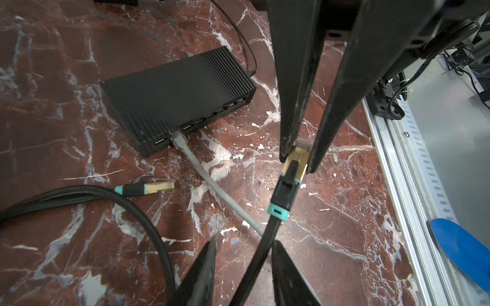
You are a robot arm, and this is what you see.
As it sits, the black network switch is 0.028 meters tall.
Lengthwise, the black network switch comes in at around 0.138 meters.
